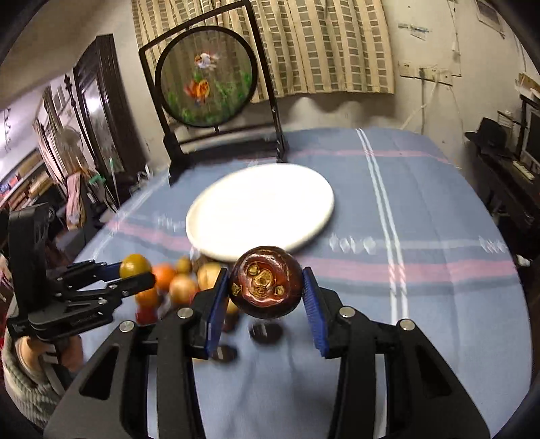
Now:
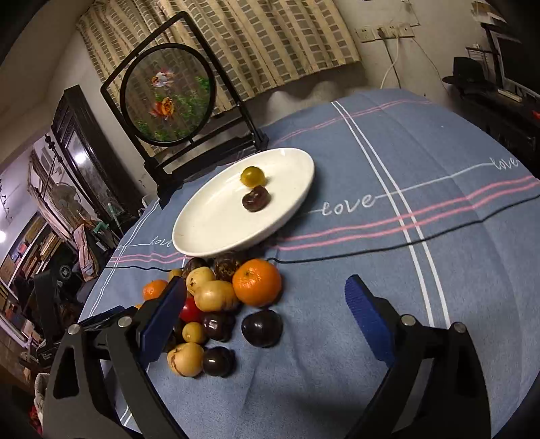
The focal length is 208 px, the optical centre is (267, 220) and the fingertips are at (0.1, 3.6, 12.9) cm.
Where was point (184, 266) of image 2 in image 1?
[192, 257]
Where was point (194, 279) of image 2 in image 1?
[207, 273]
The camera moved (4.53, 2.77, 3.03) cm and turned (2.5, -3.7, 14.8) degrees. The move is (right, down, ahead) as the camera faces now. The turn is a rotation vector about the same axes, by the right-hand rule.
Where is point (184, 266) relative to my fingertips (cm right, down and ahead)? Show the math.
Same point in image 1: (192, 257)
Lens distortion: too large to triangulate
Depth by eye ~ 29.9 cm
Right of the camera ~ -13.0 cm
Down from the camera ~ 7.1 cm
From the fingertips = (right, down, depth) - fingertips = (-13.0, 7.1, 29.9) - (0.1, 3.6, 12.9) = (-13.1, 3.5, 17.0) cm
Between the fingers? no
